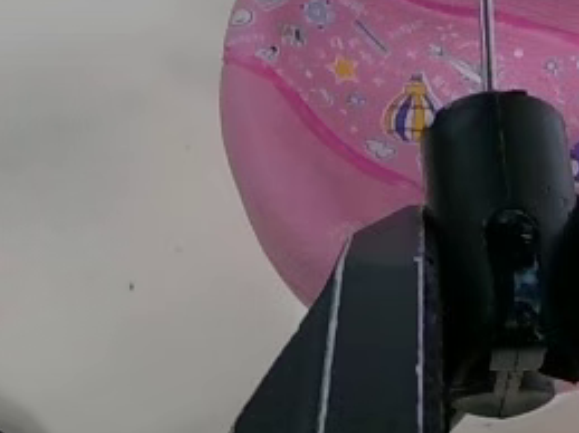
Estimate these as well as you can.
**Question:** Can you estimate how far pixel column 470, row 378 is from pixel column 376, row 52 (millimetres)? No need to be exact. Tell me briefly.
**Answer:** Roughly 185 mm in a straight line.

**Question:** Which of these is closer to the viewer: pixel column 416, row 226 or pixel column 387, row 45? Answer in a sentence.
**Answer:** I'd say pixel column 416, row 226.

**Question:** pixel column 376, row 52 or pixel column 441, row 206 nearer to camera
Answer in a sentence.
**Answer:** Pixel column 441, row 206 is closest.

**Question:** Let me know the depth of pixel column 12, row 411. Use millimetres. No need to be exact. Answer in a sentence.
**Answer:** Pixel column 12, row 411 sits about 285 mm away.

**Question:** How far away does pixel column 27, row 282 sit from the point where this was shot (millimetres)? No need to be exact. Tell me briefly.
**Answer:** Somewhere near 323 mm.

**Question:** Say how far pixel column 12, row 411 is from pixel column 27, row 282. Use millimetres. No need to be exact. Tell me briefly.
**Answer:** Somewhere around 53 mm.

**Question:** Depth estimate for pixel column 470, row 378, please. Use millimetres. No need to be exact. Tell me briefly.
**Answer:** 92 mm or so.

